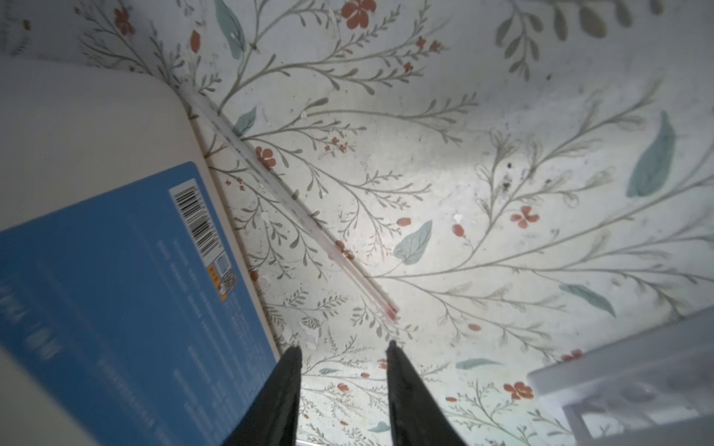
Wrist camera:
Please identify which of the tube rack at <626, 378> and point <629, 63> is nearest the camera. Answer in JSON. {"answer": "point <629, 63>"}
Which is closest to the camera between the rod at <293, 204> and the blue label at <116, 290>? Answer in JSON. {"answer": "blue label"}
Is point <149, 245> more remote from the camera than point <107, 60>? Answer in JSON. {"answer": false}
